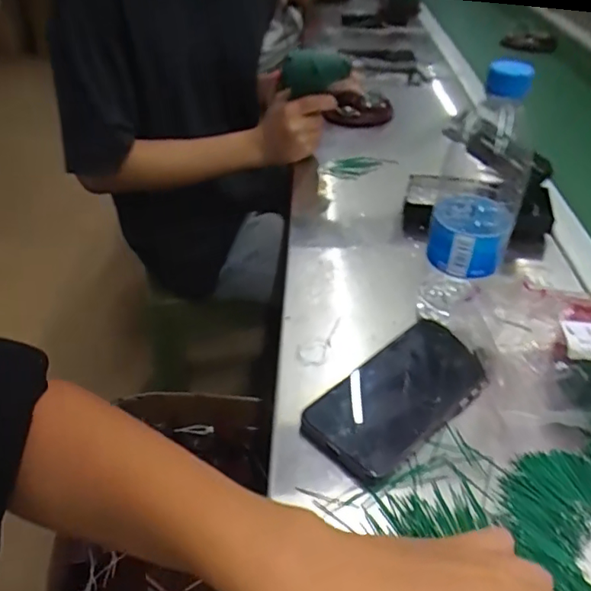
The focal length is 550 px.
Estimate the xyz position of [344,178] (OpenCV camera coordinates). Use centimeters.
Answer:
(6.5, -15.6, 73.0)

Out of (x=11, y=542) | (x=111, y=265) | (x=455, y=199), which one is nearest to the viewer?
(x=455, y=199)

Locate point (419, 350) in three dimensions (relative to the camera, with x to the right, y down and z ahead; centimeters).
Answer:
(10.6, 4.7, 47.2)

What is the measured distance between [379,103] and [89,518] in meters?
0.717

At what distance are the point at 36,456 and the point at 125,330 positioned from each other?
1111mm

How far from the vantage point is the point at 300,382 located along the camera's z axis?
46.0 centimetres

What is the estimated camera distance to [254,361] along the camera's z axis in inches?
58.58

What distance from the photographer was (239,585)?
251 mm

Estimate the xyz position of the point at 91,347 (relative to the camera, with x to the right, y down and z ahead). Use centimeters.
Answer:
(-59.1, 15.0, 157.7)

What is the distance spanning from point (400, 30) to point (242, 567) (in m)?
1.306

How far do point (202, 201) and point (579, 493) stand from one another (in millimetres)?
609

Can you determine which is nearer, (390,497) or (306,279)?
(390,497)

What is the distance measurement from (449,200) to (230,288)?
20.20 inches

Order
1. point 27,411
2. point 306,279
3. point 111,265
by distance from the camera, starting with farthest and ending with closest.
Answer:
point 111,265 → point 306,279 → point 27,411

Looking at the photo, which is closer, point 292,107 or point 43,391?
point 43,391

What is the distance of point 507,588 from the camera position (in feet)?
0.838

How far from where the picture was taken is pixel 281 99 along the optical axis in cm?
72.5

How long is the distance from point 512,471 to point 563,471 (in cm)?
3.4

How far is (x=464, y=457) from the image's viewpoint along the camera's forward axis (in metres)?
0.394

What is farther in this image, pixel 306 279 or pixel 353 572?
pixel 306 279

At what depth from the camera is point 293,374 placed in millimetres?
458

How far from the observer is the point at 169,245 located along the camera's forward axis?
3.029ft

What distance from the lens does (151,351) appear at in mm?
1453
